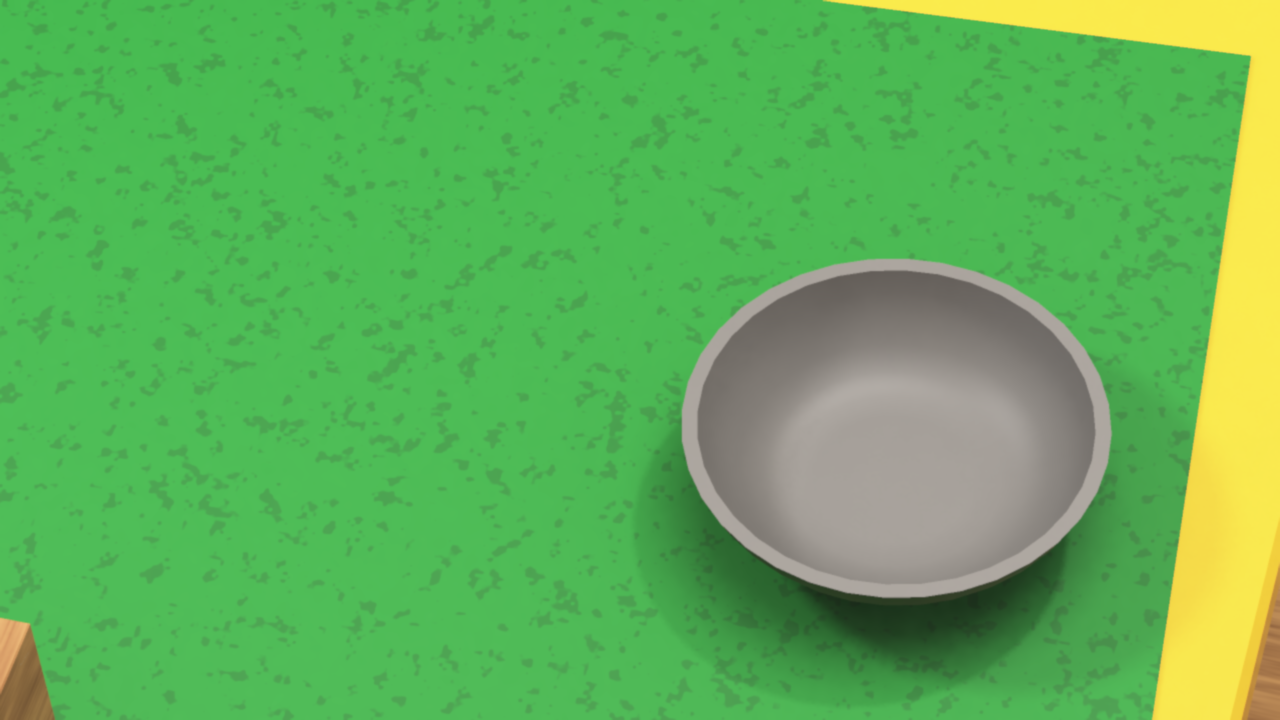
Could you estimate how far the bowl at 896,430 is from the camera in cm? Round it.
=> 77
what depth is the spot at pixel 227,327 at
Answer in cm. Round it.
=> 79
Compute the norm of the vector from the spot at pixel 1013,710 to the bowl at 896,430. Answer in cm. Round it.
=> 7
